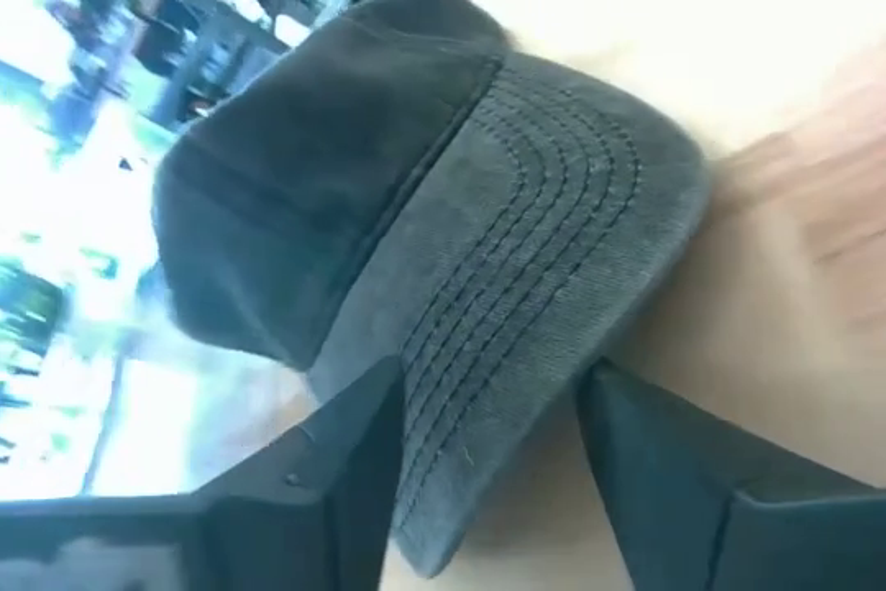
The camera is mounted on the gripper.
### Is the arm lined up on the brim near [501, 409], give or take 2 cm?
Yes.

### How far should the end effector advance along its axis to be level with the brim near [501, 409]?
About 0.3 in.

